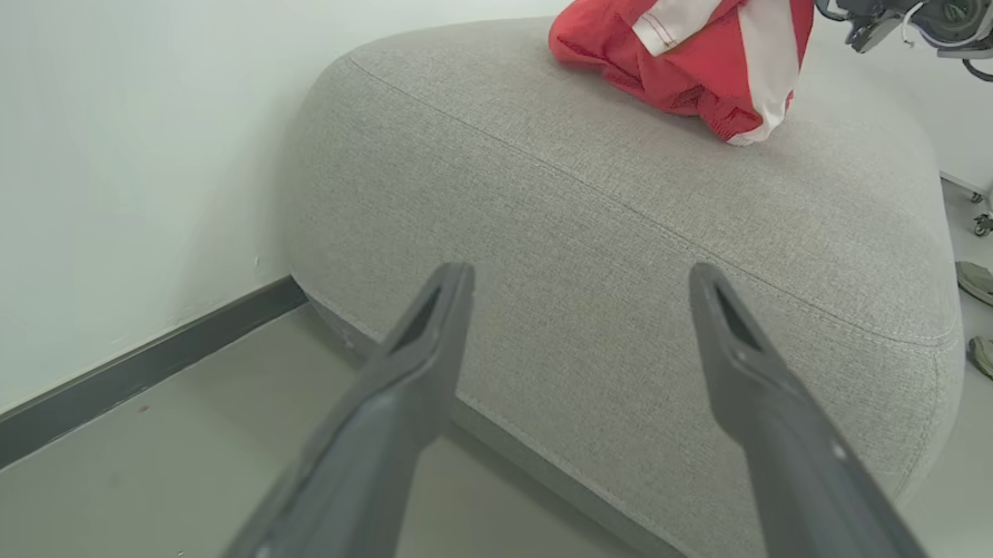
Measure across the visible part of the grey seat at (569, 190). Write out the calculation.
Actual size ≈ 51.5 cm
Edge pixels: (356, 48), (945, 441)
Size in the image = sqrt((945 - 356)^2 + (441 - 48)^2) = 708 px
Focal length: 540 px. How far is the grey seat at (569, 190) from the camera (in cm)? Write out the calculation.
Depth = focal length * actual size / size in the image = 540 * 51.5 / 708 = 39.3 cm
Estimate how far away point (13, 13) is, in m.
0.288
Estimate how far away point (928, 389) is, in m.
0.321
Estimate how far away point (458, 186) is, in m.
0.386
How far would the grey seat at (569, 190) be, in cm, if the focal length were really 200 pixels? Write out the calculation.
Depth = focal length * actual size / size in the image = 200 * 51.5 / 708 = 14.5 cm
